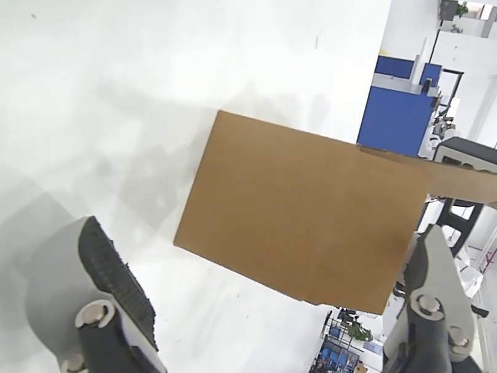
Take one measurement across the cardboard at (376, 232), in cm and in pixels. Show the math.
Physical size ≈ 7.8 cm
Edge pixels: (359, 310), (394, 154)
Size in pixels = sqrt((394 - 359)^2 + (310 - 154)^2) = 160 px
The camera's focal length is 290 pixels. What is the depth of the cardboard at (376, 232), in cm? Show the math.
Depth = focal length * physical size / size in pixels = 290 * 7.8 / 160 = 14.1 cm
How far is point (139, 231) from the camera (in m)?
0.138
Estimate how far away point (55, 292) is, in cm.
7.4
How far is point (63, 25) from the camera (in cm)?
8.1
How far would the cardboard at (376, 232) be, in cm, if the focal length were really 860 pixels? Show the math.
Depth = focal length * physical size / size in pixels = 860 * 7.8 / 160 = 41.9 cm
